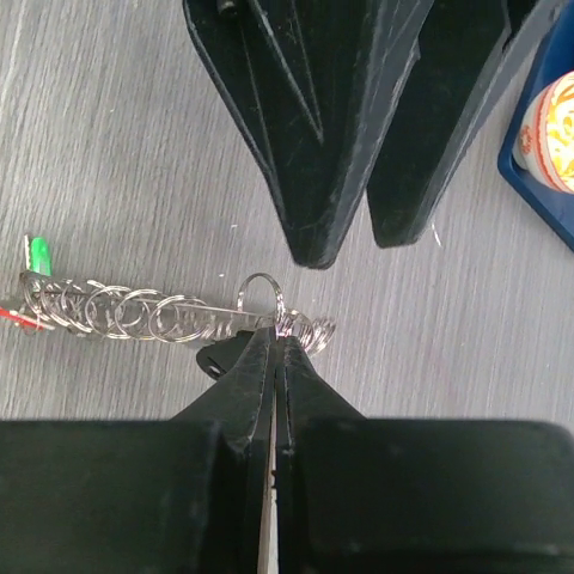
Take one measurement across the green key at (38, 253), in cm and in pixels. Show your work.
True size ≈ 2.0 cm
Opposite edges: (38, 237), (38, 273)
Size in pixels = 273 - 237 = 36 px
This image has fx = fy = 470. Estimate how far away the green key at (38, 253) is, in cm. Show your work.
Distance = focal length × true size / size in pixels = 470 × 2.0 / 36 = 26.1 cm
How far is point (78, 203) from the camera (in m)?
0.265
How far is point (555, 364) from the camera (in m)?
0.542
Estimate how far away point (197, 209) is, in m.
0.303
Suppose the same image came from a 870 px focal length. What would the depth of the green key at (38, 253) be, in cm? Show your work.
Distance = focal length × true size / size in pixels = 870 × 2.0 / 36 = 48.3 cm
